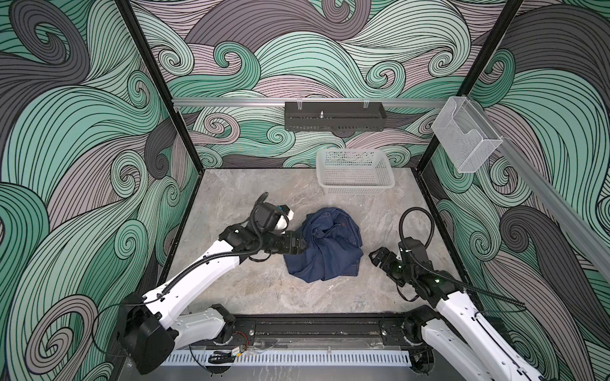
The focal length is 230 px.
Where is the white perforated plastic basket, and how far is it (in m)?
(340, 171), 1.239 m
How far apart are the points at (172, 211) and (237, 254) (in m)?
0.67
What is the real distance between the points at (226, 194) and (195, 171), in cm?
26.6
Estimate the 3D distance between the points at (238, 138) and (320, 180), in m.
0.46
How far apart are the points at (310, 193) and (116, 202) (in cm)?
75.6
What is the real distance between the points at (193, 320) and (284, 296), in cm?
35.8
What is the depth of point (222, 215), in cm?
105.5
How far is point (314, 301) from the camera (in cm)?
81.6
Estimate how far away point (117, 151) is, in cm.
71.8
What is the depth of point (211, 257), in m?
0.48
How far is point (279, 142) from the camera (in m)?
1.18
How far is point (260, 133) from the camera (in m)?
1.13
